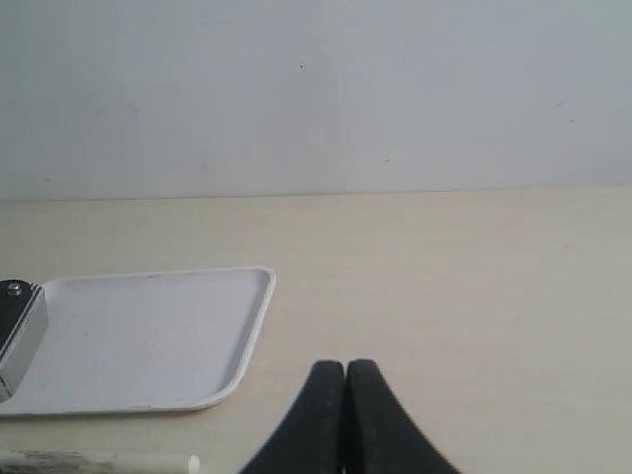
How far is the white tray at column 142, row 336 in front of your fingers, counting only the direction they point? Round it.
33 cm
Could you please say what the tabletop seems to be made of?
It seems to be made of light wood or a wood-look laminate.
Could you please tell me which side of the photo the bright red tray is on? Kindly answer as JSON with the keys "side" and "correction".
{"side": "left", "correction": "The tray is white or pale grey, not bright red."}
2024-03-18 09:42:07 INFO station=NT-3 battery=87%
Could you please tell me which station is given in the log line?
The station given is NT-3.
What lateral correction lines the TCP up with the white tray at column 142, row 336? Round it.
17 cm to the left
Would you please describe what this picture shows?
A shallow, pale tray lies on a light tan tabletop in front of a plain grey-white wall, with part of a black and silver object at the left edge, a pale rod-like object at the lower left, and the dark tips of a gripper at the bottom.
